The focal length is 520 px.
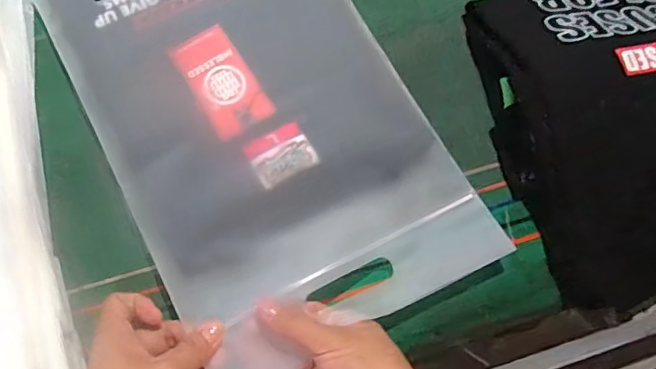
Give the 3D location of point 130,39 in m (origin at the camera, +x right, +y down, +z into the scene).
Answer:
(-0.163, -0.120, 0.413)

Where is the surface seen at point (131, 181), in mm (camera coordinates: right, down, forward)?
(-151, -3, 387)

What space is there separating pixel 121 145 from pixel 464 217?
272mm

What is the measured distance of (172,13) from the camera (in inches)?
16.50

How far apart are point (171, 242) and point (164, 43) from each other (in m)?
0.16

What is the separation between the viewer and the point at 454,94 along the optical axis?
0.46 m

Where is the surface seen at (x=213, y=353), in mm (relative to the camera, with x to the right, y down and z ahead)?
(-79, 114, 354)

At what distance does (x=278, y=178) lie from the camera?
398mm

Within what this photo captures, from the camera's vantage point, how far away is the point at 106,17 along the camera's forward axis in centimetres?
41.8

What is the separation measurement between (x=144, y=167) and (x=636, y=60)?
15.15 inches

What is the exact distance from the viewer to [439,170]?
433 mm

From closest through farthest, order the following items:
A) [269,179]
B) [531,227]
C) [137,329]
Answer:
1. [137,329]
2. [269,179]
3. [531,227]

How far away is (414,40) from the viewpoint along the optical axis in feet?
1.54

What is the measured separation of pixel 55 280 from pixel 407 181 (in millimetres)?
277

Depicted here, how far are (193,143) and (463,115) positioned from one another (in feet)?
0.75

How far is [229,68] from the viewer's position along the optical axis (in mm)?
411

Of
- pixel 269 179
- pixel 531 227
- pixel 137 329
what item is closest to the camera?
pixel 137 329

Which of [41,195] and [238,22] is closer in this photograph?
[41,195]

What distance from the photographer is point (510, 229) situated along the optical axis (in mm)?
443

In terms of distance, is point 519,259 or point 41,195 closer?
point 41,195

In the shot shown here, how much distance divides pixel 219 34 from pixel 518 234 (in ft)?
0.95

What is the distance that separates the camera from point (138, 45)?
411mm

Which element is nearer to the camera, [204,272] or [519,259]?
[204,272]
